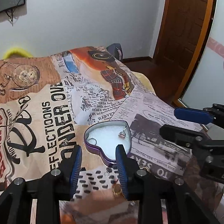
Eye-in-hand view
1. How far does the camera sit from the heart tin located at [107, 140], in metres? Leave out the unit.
0.257
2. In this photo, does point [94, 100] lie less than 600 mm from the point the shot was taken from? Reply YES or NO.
YES
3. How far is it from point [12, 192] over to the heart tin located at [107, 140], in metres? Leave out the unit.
0.217
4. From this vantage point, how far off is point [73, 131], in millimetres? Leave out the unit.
265
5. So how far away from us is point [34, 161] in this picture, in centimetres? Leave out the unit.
20.1
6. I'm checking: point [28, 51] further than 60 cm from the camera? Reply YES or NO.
YES
